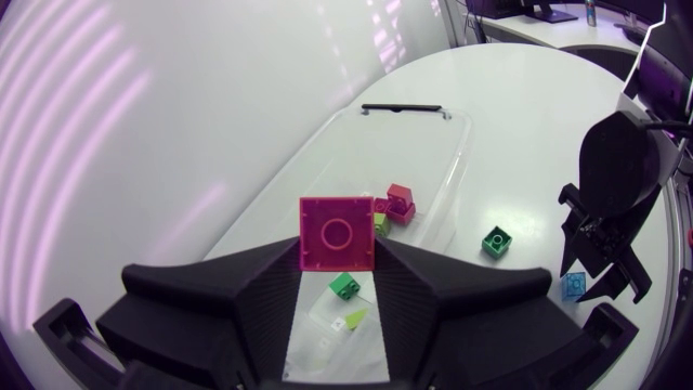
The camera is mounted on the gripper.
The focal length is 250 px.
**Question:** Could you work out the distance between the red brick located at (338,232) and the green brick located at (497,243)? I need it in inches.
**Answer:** 11.0 inches

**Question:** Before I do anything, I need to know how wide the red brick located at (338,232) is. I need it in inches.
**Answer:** 1.2 inches

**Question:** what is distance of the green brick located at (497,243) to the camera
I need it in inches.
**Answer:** 10.6 inches

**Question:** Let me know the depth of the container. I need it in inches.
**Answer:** 10.0 inches

